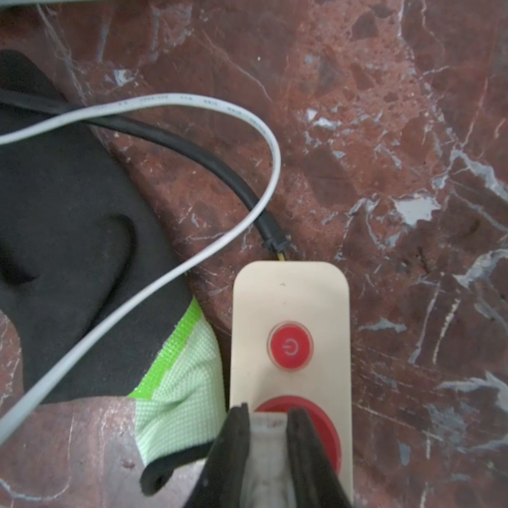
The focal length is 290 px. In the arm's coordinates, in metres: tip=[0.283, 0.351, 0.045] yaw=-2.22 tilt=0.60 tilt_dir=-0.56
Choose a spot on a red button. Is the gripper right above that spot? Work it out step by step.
Red button: at (290, 346)
Spot straight below the gripper: (267, 419)
Offset right in the image ≈ 0.008 m
Offset up in the image ≈ 0.020 m
Image right, in the arm's axes = (cos(yaw), sin(yaw)) = (cos(-2.22), sin(-2.22)) = (-0.605, -0.797)
Image up, in the arm's axes = (-sin(yaw), cos(yaw)) = (0.797, -0.605)
Move = offset right × image right + offset up × image up = 0.008 × (-0.605, -0.797) + 0.020 × (0.797, -0.605) = (0.011, -0.018) m
New position = tip + move = (0.283, 0.351) + (0.011, -0.018) = (0.294, 0.333) m
Length of the move = √(0.011² + (-0.018)²) = 0.021 m
Lined up (within 0.02 m)? 0.021 ≥ 0.02, so no
